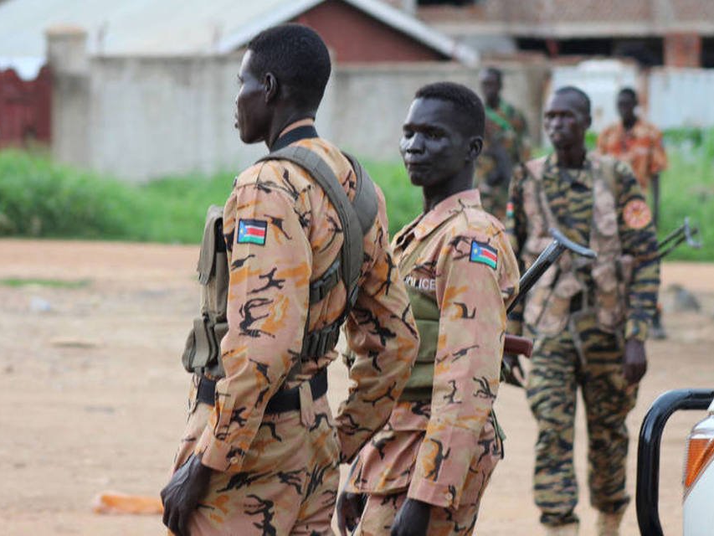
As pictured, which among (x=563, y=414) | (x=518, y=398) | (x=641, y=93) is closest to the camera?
(x=563, y=414)

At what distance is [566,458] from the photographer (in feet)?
35.4

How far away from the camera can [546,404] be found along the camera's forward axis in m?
11.0

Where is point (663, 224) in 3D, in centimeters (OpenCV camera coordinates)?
(407, -57, 3562)

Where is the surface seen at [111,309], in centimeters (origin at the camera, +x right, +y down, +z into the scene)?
(-217, 37, 2375)

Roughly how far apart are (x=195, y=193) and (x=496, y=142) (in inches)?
768

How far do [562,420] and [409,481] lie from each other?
12.1 feet

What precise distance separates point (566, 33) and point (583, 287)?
4630cm

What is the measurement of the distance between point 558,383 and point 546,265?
3065mm

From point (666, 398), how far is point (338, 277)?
1.38 m

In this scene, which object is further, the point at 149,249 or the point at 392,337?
the point at 149,249

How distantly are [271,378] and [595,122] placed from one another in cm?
4013

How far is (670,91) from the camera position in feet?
154

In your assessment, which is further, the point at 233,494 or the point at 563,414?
the point at 563,414

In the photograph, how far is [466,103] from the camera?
7.61 meters

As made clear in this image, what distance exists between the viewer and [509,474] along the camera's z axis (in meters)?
13.9

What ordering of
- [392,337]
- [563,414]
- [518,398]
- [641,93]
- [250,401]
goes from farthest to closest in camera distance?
[641,93] > [518,398] > [563,414] > [392,337] > [250,401]

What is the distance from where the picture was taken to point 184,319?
2302 cm

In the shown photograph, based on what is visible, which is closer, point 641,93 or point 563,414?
point 563,414

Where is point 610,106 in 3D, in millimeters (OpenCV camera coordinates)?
(4213, -2676, 44498)

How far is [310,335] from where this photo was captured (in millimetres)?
6156

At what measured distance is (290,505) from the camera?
6.14 metres

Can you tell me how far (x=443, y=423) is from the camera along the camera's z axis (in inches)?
269
